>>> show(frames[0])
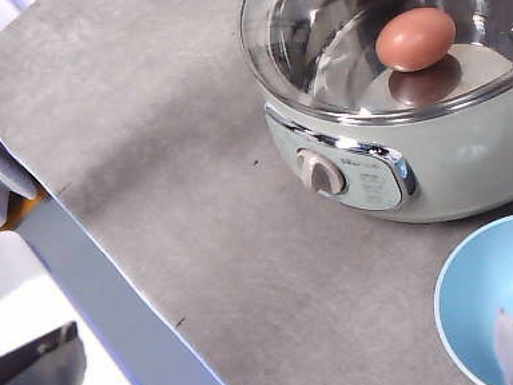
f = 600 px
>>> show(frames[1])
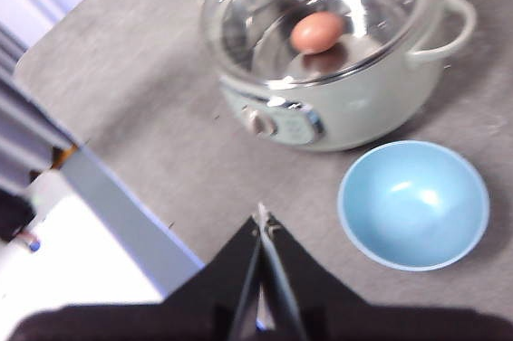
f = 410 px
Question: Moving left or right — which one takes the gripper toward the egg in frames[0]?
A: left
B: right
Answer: B: right

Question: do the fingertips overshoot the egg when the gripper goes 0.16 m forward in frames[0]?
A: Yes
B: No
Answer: B: No

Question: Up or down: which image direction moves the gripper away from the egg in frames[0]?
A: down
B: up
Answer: A: down

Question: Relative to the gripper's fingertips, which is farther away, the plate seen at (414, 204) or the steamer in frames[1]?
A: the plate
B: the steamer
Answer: A: the plate

